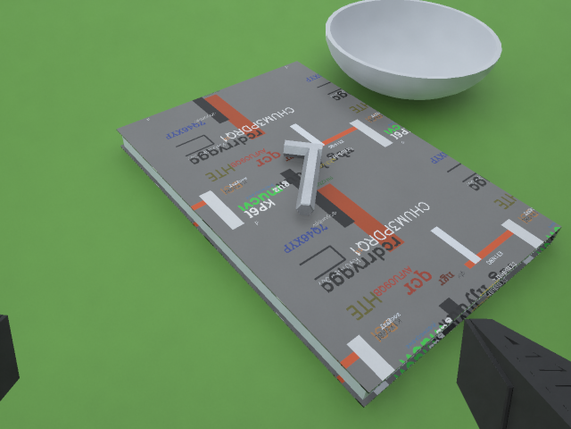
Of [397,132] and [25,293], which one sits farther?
[397,132]

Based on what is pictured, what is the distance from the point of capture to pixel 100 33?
14.79 inches

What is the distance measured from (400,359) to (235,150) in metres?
0.137

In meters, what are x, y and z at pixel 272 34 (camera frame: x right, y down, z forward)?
(-0.010, -0.139, 0.386)

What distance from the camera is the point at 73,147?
279 millimetres

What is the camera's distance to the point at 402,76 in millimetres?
287

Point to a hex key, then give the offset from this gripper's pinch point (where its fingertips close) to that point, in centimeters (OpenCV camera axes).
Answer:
(307, 172), offset (2.0, -4.5, 14.8)

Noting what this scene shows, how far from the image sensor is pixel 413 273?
21.0 centimetres

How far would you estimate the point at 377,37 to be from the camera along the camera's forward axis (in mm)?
368

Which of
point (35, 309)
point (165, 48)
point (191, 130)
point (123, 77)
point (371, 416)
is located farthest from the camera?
point (165, 48)

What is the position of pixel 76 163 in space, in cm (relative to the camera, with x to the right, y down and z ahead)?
(-11.3, -2.8, 27.0)

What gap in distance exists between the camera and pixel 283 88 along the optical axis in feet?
1.012

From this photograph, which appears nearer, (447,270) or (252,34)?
(447,270)

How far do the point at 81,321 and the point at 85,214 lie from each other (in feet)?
0.202

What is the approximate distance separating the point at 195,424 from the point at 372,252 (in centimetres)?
9.9

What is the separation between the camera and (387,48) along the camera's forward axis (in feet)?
1.202

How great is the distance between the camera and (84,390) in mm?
181

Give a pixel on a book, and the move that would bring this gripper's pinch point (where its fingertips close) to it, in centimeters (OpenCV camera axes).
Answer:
(364, 229), offset (4.5, -1.8, 13.3)

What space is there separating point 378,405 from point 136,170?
6.69 inches

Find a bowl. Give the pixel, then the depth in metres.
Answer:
[411, 47], 0.367 metres
